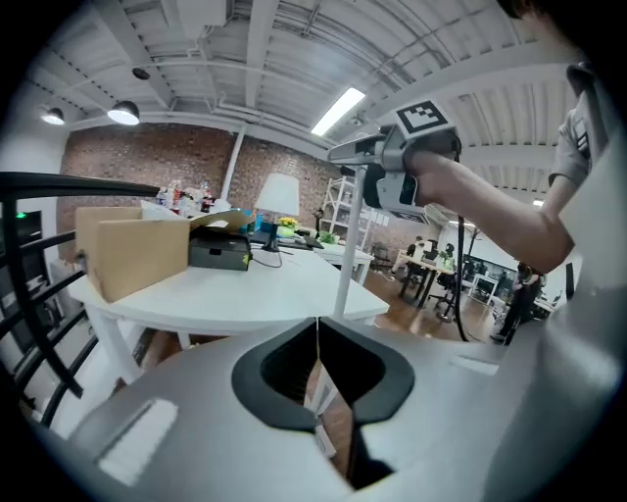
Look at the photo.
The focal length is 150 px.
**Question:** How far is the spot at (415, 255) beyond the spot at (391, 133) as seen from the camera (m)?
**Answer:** 2.24 m

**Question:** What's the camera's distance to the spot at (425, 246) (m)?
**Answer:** 2.36 m

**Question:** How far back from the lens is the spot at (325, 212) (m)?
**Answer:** 3.52 m

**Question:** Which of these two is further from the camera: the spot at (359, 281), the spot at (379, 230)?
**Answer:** the spot at (379, 230)

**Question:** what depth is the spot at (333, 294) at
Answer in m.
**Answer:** 0.42 m

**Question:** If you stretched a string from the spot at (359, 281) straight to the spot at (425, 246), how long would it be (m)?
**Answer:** 1.96 m

